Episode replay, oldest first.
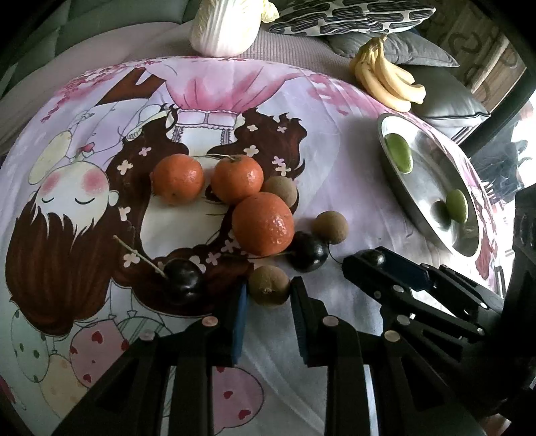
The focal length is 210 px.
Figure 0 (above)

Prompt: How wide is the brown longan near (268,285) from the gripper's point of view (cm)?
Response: It's about 2.4 cm across.

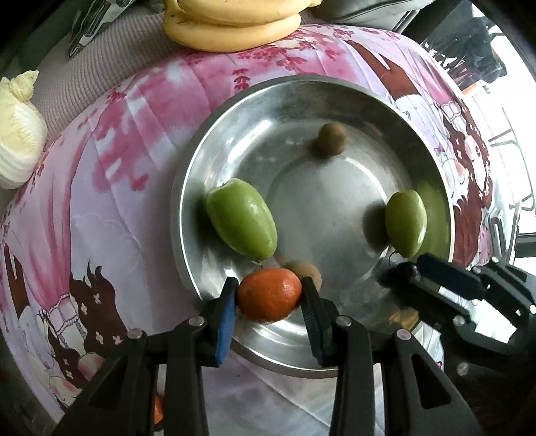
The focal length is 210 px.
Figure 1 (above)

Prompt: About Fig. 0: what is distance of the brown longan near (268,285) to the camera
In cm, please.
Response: Maybe 11.3 cm.

